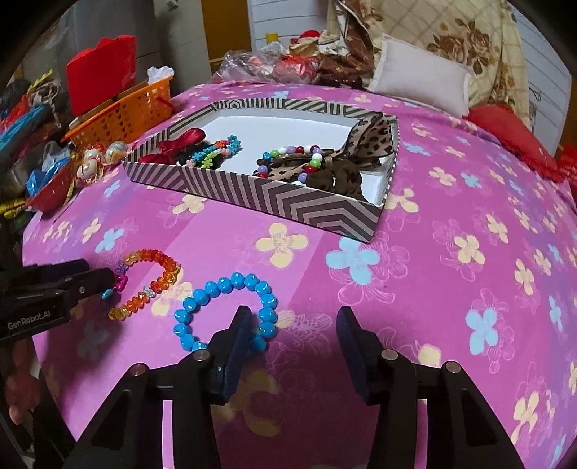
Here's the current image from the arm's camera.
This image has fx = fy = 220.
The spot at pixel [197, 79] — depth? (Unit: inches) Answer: 41.9 inches
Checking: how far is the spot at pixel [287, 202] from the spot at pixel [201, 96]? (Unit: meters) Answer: 0.635 meters
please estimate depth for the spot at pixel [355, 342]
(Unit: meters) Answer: 0.083 meters
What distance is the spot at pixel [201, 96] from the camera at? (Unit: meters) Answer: 0.514 meters
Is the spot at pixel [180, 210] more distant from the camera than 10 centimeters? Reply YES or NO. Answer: YES
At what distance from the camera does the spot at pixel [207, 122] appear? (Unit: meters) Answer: 0.338 meters
